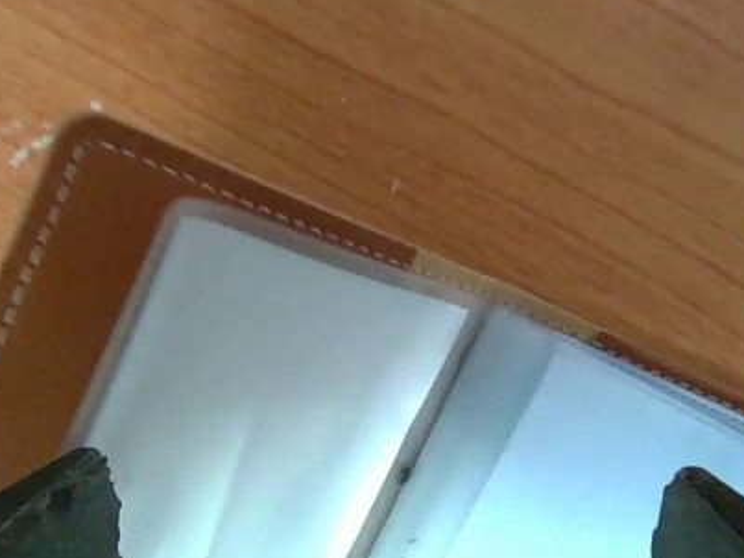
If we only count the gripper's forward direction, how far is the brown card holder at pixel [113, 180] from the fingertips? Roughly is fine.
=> Looks like 6 cm.
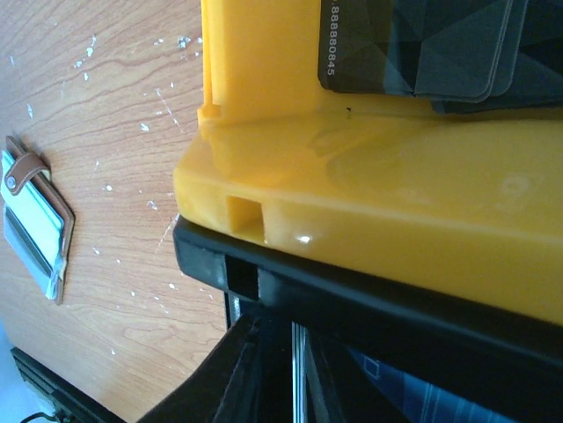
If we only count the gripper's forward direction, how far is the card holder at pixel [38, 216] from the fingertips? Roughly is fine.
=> Looks like 19 cm.
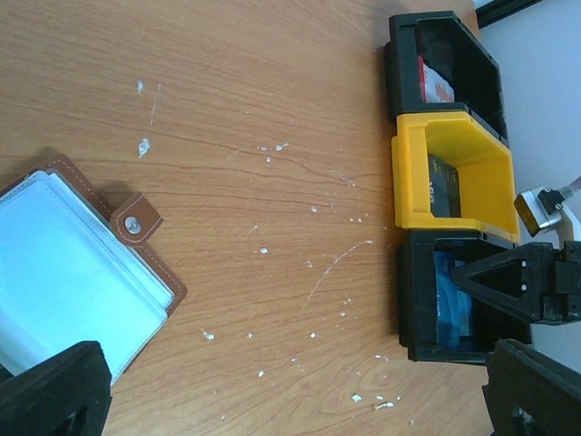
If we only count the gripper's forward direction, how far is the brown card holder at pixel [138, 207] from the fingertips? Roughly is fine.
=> Looks like 12 cm.
